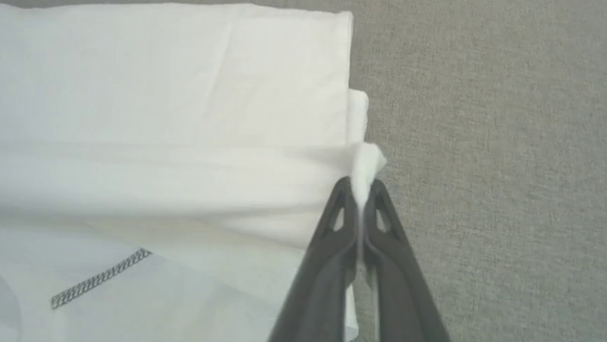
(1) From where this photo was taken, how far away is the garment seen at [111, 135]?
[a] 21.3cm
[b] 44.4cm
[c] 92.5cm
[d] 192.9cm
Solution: a
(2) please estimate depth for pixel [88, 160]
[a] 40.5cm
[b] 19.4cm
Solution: b
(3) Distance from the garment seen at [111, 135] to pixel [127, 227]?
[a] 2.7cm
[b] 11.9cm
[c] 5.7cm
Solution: c
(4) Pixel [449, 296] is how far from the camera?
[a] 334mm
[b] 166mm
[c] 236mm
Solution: b
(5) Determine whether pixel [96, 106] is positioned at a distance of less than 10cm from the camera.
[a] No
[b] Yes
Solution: a
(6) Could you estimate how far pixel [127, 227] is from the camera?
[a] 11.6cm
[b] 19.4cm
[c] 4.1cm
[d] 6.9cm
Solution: b
